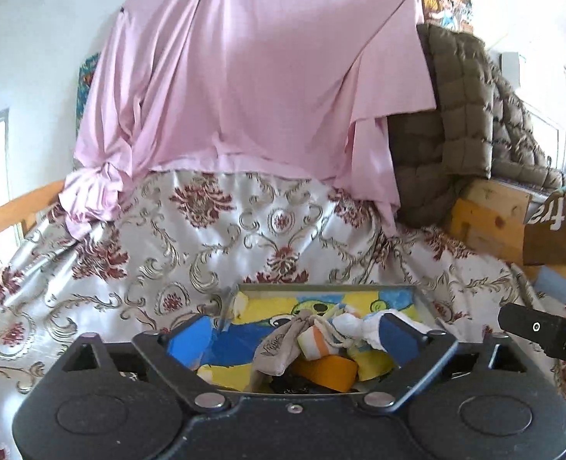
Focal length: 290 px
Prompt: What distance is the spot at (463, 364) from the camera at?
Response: Somewhere near 2.9 inches.

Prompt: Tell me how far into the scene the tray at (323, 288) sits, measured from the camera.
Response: Close to 20.0 inches.

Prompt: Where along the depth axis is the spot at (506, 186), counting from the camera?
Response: It's 20.3 inches away.

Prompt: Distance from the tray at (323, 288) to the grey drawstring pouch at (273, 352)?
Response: Best guess: 9.4 inches.

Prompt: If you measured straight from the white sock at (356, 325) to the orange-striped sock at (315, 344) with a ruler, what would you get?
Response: Roughly 1.9 inches.

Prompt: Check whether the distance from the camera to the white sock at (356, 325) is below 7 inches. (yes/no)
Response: No.

